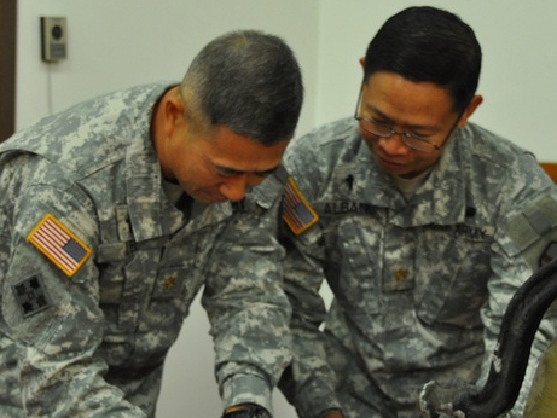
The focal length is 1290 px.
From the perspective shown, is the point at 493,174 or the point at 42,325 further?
the point at 493,174

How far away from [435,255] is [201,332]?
179 centimetres

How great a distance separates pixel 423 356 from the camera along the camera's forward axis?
7.18 ft

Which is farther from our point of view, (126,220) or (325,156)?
(325,156)

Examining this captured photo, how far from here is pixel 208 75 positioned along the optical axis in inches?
66.1

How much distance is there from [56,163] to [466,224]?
2.40 feet

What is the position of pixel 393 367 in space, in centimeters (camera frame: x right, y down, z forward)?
(20, 27, 221)

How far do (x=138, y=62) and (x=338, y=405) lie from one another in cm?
181

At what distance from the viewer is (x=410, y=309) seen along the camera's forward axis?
7.32 feet

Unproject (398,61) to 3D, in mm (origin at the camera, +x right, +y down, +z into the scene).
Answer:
(181, -223, 1962)

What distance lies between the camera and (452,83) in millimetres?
1964

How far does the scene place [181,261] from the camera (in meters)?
1.92

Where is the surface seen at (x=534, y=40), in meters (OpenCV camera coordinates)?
(0.80, -0.52, 4.03)

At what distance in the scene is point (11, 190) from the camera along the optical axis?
5.99 feet

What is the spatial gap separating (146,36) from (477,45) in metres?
1.86

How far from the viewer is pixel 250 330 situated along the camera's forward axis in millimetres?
1948

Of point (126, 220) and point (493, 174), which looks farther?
point (493, 174)

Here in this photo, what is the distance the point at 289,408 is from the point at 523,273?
2370mm

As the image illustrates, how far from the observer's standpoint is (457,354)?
221 cm

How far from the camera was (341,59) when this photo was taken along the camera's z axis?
14.6 ft

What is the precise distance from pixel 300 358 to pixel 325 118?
2.40 m
